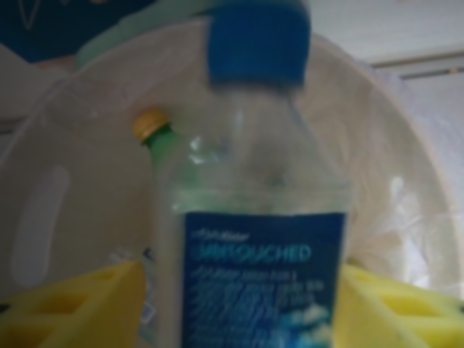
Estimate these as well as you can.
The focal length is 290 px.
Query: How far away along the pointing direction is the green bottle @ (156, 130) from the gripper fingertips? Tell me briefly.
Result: Close to 16.0 cm.
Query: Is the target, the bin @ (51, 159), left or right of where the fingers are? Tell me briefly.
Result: Easy: left.
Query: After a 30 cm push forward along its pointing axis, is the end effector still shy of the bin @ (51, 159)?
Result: no
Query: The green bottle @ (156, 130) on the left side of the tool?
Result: yes
